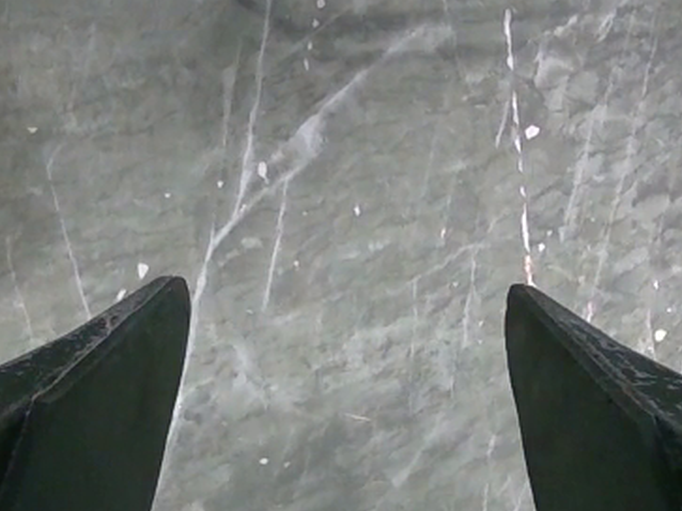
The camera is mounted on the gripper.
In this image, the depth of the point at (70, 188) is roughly 29.9 cm.
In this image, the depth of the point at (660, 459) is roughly 8.5 cm.
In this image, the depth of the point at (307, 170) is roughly 33.5 cm.
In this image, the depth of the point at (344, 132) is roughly 34.0 cm.
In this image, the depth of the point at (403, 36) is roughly 34.7 cm.
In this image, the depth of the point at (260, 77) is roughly 32.4 cm.
